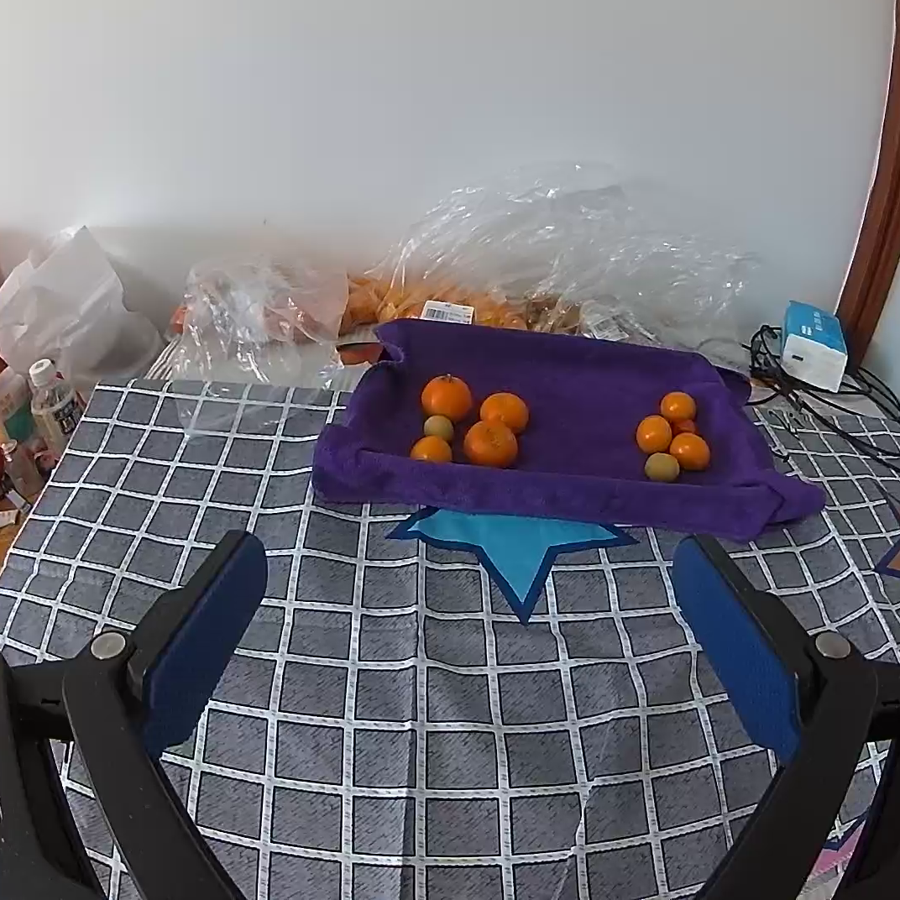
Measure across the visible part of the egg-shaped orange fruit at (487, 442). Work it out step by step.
True size ~ 4.1 cm
Edge pixels: (463, 439), (517, 446)
Size in the image = sqrt((517 - 463)**2 + (446 - 439)**2) = 54 px
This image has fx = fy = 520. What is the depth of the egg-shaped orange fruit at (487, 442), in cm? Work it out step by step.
Depth = focal length * true size / size in the image = 520 * 4.1 / 54 = 39.5 cm
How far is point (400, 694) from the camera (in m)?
0.247
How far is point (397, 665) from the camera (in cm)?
26.2
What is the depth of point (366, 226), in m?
0.604
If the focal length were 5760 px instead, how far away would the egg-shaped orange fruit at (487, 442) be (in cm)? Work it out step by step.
Depth = focal length * true size / size in the image = 5760 * 4.1 / 54 = 437.3 cm
